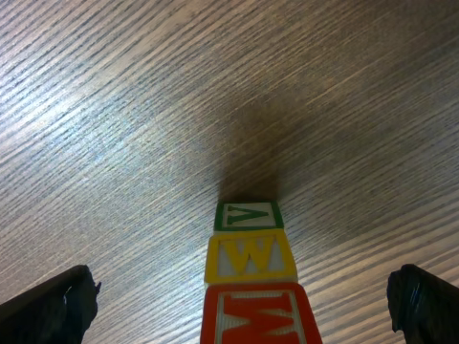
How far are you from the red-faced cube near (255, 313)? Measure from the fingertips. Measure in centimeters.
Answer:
Distance is 1.1 centimeters.
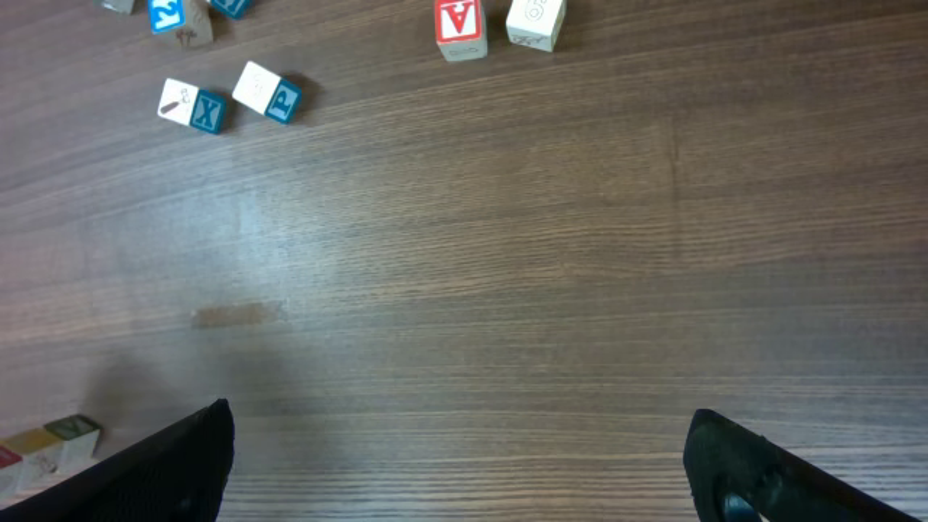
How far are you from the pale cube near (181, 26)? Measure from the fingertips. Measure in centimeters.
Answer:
Distance is 39.4 centimeters.
